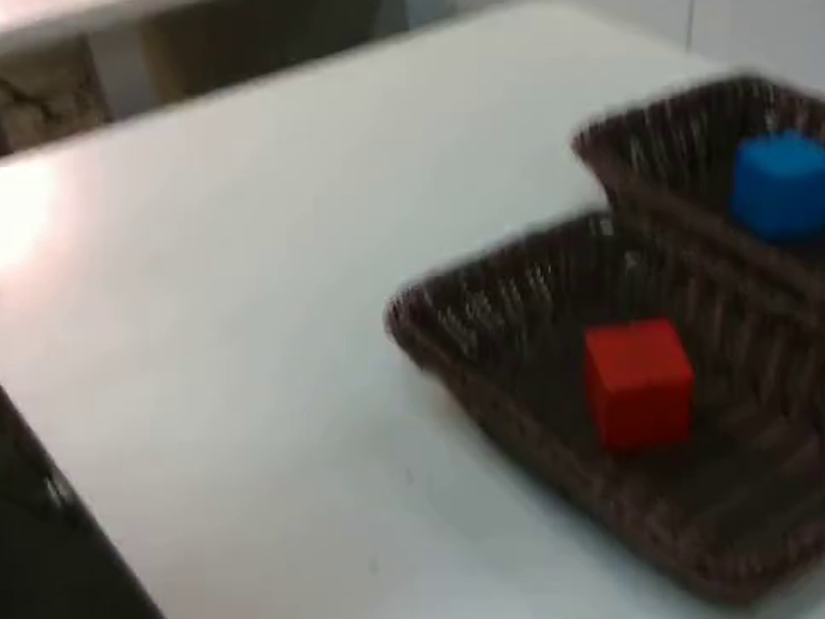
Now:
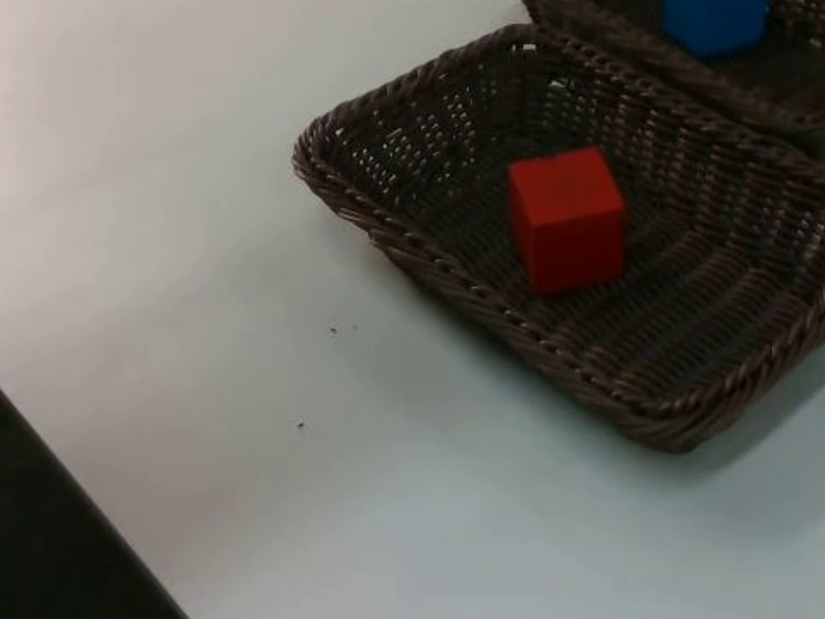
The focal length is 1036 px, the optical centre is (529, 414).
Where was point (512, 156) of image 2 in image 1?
[588, 324]
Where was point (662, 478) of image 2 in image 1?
out of view
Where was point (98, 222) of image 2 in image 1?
[200, 369]
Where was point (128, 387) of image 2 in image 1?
[216, 525]
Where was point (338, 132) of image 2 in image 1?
[426, 294]
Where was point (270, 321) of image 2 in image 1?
[352, 467]
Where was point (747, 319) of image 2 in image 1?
[811, 487]
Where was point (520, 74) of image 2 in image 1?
[598, 250]
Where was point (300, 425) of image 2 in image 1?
[375, 568]
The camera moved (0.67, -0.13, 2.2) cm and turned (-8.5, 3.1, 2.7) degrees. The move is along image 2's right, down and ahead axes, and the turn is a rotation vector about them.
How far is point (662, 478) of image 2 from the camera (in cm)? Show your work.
Same point in image 1: out of view, so can't triangulate
Estimated depth ≈ 48.1 cm
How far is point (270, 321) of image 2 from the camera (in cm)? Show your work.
Same point in image 1: (352, 467)
Lens distortion: small
Without the rotation = (352, 467) rotated by (8.5, -3.1, -2.7) degrees = (292, 322)
Parallax in x = 292 - 270 = 22 px
Pixels from centre = 292 - 529 = -237 px
Depth = (focal length · move right - pixels from centre · move ahead) / parallax = (1036 · 0.67 - (-237) · 2.2) / 22 = (694.12 - (-521.4)) / 22 = 1215.52 / 22 = 55.3 cm
